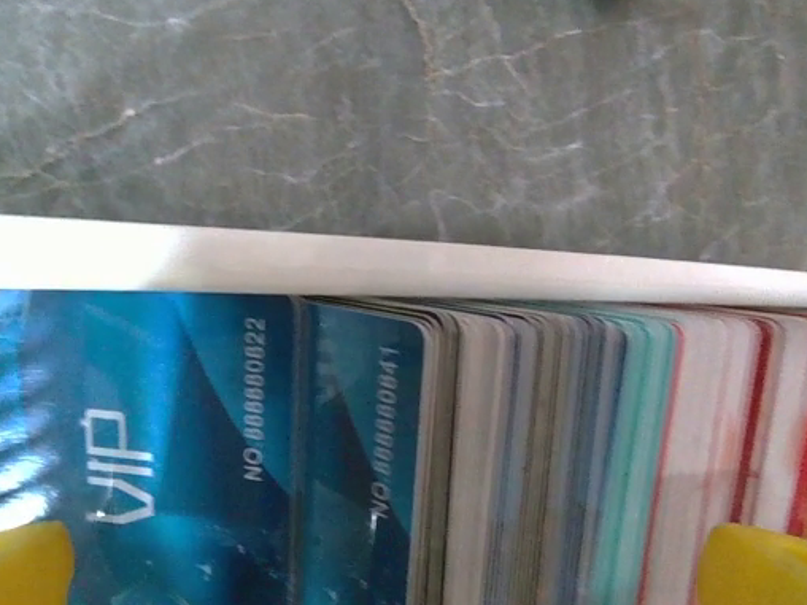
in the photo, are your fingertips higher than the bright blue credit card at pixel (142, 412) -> No.
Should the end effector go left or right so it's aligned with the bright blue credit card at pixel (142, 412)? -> From what I can see, left.
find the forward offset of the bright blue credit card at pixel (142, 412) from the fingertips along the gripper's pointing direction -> Estimated 0.5 inches.
